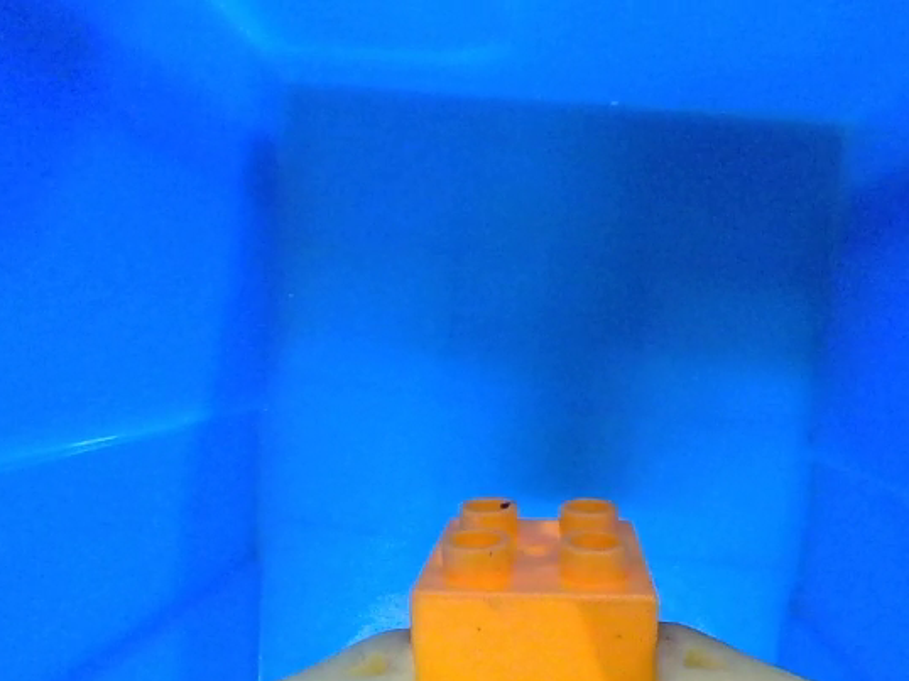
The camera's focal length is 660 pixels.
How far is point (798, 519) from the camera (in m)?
0.150
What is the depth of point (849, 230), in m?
0.138
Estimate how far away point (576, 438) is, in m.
0.152
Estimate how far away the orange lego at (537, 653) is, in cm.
8.0
